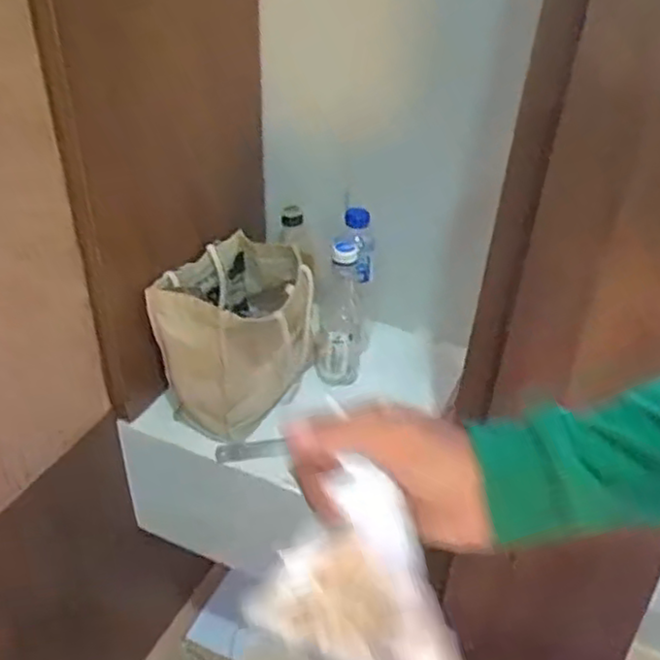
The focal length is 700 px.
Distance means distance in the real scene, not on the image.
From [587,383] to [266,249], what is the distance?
1.290 ft

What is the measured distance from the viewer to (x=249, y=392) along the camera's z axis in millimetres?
827

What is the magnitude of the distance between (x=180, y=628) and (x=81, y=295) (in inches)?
27.13

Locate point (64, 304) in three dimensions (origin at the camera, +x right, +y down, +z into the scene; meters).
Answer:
(-0.243, -0.024, 0.643)

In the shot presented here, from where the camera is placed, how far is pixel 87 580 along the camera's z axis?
1084mm

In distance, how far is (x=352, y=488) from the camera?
338mm

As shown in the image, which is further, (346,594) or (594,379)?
(594,379)

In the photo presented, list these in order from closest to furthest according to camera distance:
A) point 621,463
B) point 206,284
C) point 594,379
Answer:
point 621,463 → point 594,379 → point 206,284

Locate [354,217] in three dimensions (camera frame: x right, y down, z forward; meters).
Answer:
(0.031, -0.139, 0.874)

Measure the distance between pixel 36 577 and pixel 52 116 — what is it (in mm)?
714

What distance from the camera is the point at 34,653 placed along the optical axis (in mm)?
1035

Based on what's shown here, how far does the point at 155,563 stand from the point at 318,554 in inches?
33.28

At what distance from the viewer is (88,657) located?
106.9 cm

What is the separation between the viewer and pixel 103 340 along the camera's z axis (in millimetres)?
824

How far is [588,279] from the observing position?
25.17 inches

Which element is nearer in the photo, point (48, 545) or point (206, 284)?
point (206, 284)

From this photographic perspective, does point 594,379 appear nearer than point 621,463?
No

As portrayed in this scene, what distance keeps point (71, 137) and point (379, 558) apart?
53.6cm

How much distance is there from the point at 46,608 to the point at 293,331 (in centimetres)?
58.5

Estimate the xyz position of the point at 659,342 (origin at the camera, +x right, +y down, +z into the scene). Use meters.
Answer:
(0.302, 0.011, 0.645)

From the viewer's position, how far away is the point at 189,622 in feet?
3.713

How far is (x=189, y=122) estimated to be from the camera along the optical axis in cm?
96.0

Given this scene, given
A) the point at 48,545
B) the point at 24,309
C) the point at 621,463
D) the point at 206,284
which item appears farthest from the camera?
the point at 48,545
